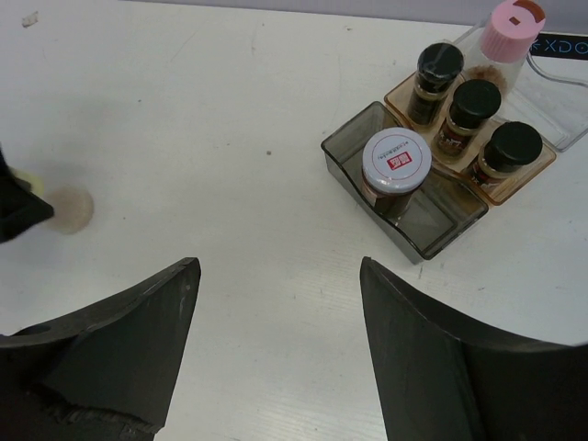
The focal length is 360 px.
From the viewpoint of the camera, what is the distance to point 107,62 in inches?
20.75

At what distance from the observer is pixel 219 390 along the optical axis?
38.8 centimetres

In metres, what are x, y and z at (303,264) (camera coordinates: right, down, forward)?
(0.011, 0.044, 0.412)

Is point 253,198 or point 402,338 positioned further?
point 253,198

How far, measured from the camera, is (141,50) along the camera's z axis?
0.524m

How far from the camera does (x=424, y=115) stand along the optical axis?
15.68 inches

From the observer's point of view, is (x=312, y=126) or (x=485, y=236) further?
(x=312, y=126)

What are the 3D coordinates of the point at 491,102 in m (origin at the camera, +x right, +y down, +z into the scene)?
(0.175, -0.110, 0.318)

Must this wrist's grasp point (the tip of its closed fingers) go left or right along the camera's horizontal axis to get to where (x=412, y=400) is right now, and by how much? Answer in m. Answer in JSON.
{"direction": "right", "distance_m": 0.035}

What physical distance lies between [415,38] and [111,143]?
0.431 metres

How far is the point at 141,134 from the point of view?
0.487 metres

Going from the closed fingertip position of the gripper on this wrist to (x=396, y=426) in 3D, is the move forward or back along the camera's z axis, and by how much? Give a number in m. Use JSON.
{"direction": "back", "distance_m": 0.051}

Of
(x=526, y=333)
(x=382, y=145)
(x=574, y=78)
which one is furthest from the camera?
(x=574, y=78)

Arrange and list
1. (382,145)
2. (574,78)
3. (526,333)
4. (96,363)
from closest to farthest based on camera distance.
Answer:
(96,363) → (382,145) → (526,333) → (574,78)

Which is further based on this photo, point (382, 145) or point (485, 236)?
point (485, 236)

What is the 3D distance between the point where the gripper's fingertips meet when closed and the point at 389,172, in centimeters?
20.6

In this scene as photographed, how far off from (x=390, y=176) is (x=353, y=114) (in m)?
0.163

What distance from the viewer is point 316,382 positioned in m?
0.377

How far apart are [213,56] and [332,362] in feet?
1.413

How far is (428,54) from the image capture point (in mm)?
337

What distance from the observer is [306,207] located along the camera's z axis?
42.9 centimetres

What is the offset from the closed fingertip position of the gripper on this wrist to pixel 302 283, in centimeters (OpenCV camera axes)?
(1.6, 4.8, 25.7)

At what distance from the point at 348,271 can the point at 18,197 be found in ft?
1.115

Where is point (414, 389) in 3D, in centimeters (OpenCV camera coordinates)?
(2.8, 3.8, 8.4)

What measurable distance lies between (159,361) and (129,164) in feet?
1.404

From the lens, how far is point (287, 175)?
1.451ft

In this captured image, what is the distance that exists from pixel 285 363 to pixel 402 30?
443 millimetres
